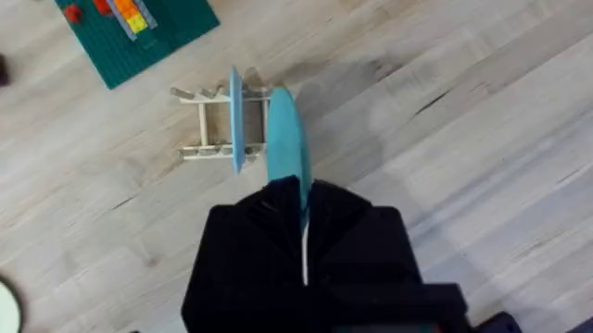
> How far off is the green brick baseplate @ <142, 36> from the light blue plate @ <235, 117>? Report lengths in m.
~0.147 m.
> How far off is pixel <452, 208> from the dish rack @ <208, 125>? Report lengths in m.
~0.324 m.
> How far off is pixel <492, 136> from pixel <153, 22>? Report lengths in m.
~0.416 m.
> How far off is pixel <17, 191> from pixel <387, 50>? Report lengths in m.
~0.498 m.
> How far off is pixel <488, 315> from pixel <321, 24>? Report lengths in m.
~0.429 m.
